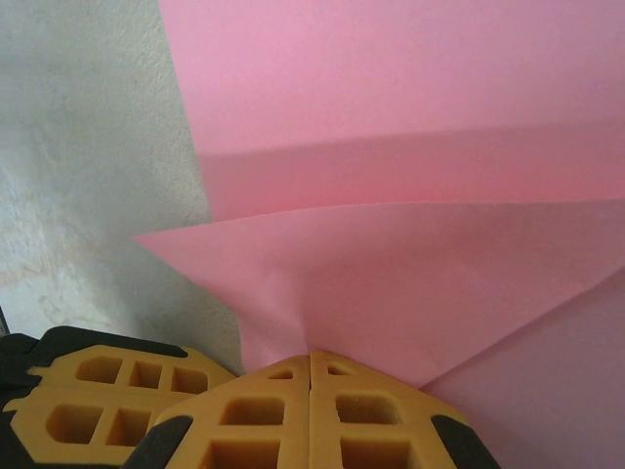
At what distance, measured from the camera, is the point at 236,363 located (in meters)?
0.117

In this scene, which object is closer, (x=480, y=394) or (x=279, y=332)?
(x=480, y=394)

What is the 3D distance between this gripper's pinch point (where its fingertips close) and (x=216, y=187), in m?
0.051

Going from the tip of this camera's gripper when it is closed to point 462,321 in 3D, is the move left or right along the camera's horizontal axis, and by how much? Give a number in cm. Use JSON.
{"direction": "right", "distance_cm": 2.5}

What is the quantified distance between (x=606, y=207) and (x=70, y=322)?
0.830 feet

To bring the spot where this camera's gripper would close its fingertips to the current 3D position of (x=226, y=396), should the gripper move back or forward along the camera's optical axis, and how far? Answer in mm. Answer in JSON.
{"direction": "back", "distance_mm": 24}

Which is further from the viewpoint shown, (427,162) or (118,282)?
(118,282)

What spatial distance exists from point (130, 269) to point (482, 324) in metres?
0.126

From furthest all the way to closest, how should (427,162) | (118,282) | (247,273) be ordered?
(118,282), (247,273), (427,162)

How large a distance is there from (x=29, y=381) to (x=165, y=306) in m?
0.048

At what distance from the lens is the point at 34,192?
0.187 meters

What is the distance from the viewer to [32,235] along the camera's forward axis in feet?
0.701

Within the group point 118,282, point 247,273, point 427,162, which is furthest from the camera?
point 118,282

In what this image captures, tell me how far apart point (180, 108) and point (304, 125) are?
1.57 inches

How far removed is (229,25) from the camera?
0.252 feet

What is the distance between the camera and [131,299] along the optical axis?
153 mm

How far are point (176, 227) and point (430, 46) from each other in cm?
8.6

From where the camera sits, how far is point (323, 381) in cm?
7.5

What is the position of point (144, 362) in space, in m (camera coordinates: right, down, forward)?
(-0.047, 0.037, 0.109)

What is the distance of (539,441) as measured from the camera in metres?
0.064

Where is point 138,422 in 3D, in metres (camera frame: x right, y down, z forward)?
(-0.042, 0.046, 0.092)

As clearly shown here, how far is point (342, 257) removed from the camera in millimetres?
74

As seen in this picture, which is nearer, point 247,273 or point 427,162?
point 427,162

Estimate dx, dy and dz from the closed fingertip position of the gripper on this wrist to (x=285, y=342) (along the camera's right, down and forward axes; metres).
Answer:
(-0.007, -0.006, 0.003)

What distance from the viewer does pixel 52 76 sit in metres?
0.134

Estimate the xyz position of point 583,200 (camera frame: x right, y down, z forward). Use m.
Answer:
(0.035, -0.004, 0.048)

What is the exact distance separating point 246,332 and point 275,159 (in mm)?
52
